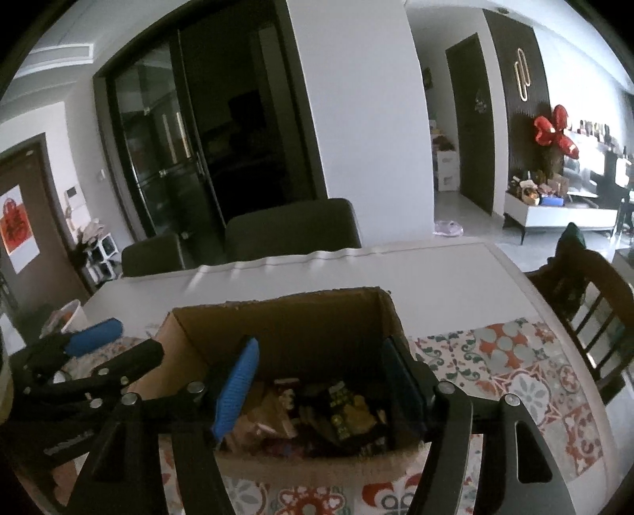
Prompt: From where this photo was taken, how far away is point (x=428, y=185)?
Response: I'd say 118.9 centimeters.

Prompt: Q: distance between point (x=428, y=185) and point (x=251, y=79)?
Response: Just about 120.4 centimeters.

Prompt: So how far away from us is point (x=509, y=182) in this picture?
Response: 170.4 centimeters from the camera.

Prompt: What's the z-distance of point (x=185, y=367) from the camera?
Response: 23.6 centimeters or so.

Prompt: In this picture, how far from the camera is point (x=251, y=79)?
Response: I'd say 106.5 centimeters.

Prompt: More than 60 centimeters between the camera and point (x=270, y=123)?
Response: Yes.

